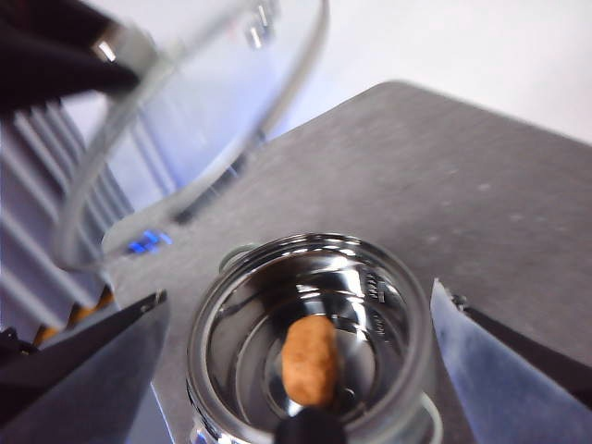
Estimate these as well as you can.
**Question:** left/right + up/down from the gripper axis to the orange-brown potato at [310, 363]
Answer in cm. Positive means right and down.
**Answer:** [0.7, 20.3]

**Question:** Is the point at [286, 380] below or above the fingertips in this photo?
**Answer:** below

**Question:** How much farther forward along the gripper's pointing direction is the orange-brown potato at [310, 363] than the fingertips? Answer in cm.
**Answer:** 21.1

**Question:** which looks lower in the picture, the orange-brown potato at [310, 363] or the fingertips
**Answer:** the orange-brown potato at [310, 363]

